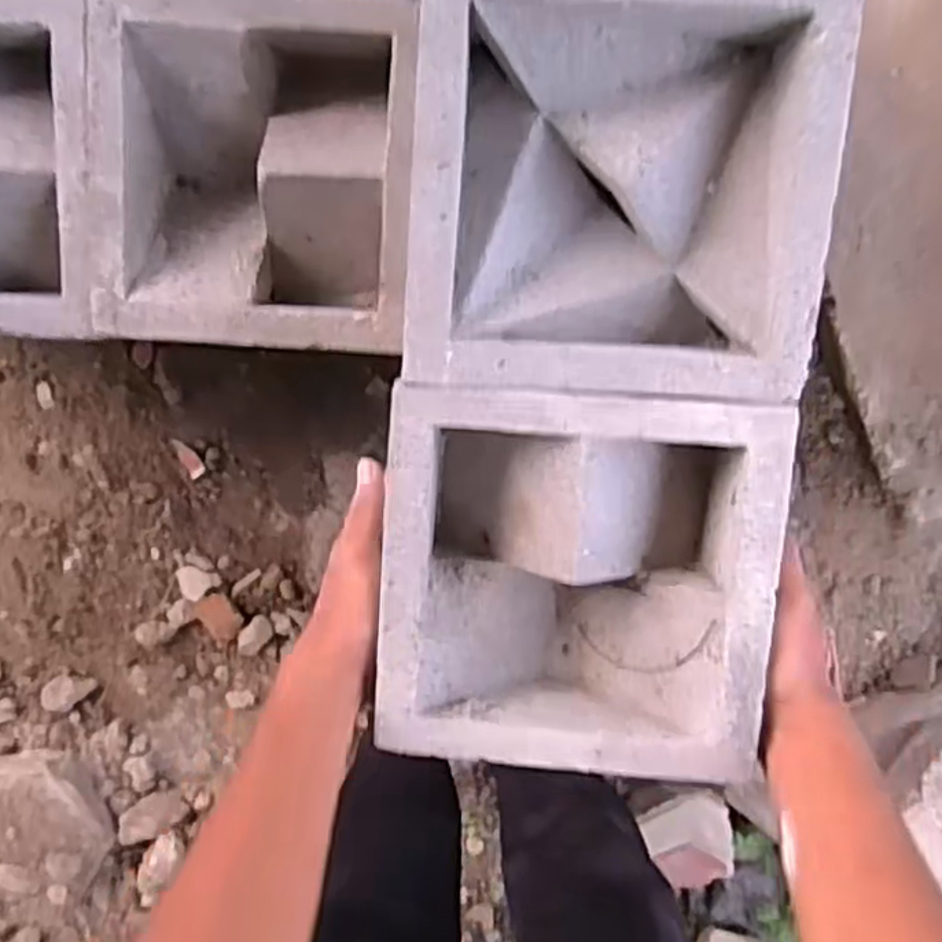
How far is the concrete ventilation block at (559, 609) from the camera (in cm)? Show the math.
Edge pixels: (380, 582), (777, 582)
Physical size ~ 21.8 cm
Size in the image = 777 - 380 = 397 px
Focal length ~ 890 px
Distance from the camera = focal length * physical size / size in the image = 890 * 21.8 / 397 = 48.9 cm
